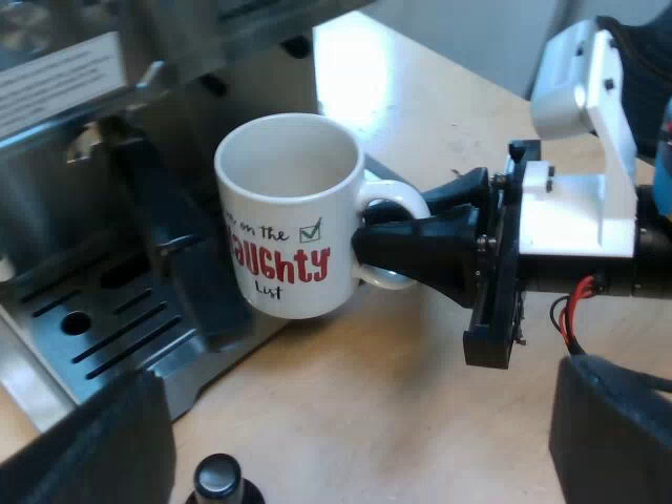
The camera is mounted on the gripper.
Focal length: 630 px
Query: distance from camera to the tamper at pixel [218, 478]?
Result: Around 32.9 centimeters.
Query: Depth check: which is nearer the camera, the drip tray at pixel [114, 316] or the white mug at pixel [282, 227]?
Result: The white mug.
Query: How far away from the viewer does the surface at [167, 72] sit?
Result: Around 27.8 centimeters.
Query: How far away from the viewer does the surface at [415, 401] sit?
Result: Around 44.6 centimeters.
Query: What's the depth to the surface at [14, 439]?
Result: Around 40.6 centimeters.
